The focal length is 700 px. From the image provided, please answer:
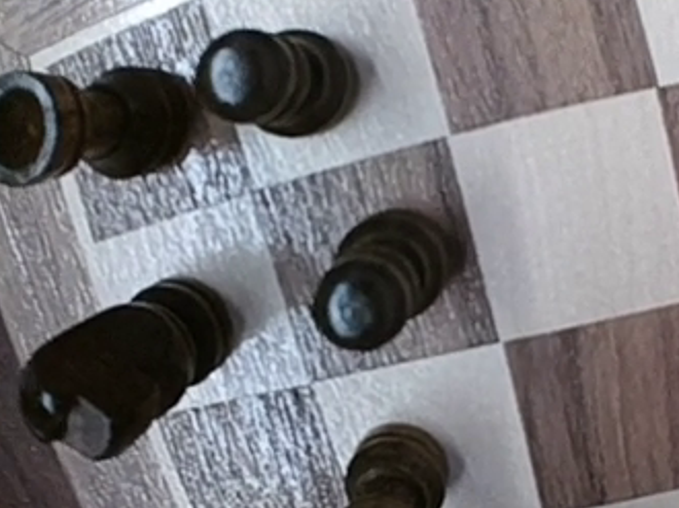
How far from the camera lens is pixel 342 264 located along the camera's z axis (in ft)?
0.249

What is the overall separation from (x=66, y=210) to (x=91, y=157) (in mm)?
23

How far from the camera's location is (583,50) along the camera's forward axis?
0.288 feet

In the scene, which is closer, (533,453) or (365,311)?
(365,311)

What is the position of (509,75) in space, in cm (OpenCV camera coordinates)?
(2.2, -2.5, 9.1)

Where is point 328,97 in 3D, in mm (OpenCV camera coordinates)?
(-2, -20, 88)

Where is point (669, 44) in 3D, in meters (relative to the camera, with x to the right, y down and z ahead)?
(0.044, -0.029, 0.085)

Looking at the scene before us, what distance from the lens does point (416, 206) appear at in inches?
3.84

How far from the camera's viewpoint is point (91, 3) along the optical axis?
0.103 meters

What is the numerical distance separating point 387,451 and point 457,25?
2.40 inches

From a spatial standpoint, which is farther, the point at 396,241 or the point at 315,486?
the point at 315,486

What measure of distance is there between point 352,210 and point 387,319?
2.8cm

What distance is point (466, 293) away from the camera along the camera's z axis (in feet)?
0.322

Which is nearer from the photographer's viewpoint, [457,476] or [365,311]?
[365,311]

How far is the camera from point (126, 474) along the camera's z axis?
0.119 meters

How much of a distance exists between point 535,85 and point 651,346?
0.041 meters

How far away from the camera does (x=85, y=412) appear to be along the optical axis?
0.075 metres

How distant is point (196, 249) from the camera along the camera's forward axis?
0.351 feet

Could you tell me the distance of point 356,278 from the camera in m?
0.075

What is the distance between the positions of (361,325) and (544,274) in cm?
3.3
